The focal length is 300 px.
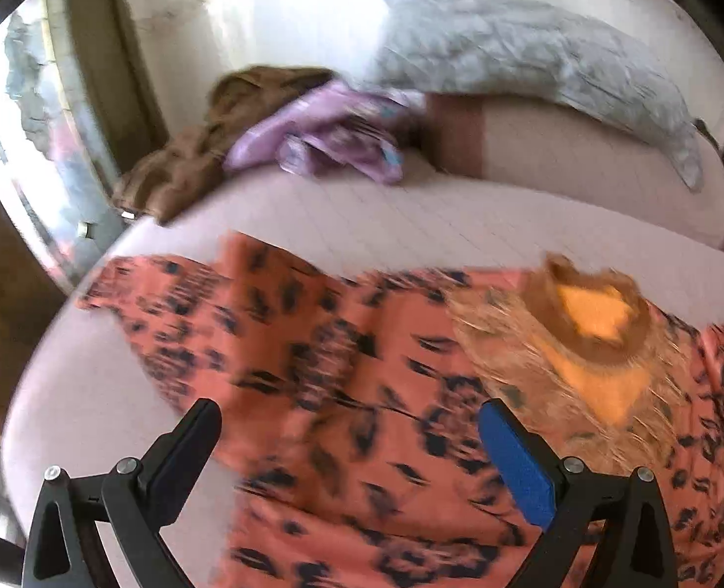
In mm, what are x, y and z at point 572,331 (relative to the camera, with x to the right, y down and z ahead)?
(178, 28, 209)

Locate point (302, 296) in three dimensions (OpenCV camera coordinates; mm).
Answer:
(-46, 2, 232)

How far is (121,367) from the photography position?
0.230m

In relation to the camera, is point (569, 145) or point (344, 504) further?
point (569, 145)

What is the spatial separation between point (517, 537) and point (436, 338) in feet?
0.496

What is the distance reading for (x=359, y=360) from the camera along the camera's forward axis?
21.0 cm

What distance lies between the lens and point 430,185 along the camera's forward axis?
41.4 cm

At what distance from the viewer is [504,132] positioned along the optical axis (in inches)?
15.25

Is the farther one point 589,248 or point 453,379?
point 589,248

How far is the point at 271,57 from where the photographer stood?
63.1 cm

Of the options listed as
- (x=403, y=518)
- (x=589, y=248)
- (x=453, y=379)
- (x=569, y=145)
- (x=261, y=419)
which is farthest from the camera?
(x=569, y=145)

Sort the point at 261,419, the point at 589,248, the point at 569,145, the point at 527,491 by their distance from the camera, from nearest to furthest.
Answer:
the point at 527,491 → the point at 261,419 → the point at 589,248 → the point at 569,145

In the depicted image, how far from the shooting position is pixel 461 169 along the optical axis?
451mm

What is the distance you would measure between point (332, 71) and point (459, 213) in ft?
1.937

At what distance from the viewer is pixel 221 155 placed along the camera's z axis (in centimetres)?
44.6

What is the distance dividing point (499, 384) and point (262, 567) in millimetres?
191

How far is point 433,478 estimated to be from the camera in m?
0.151

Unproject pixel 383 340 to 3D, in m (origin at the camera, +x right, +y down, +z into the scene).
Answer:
(0.016, 0.034, 0.219)

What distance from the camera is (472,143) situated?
1.376 ft

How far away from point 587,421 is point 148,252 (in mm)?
554

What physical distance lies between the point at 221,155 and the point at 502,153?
0.463 m

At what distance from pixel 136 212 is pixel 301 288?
20.28 inches

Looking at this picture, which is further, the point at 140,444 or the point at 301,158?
the point at 301,158
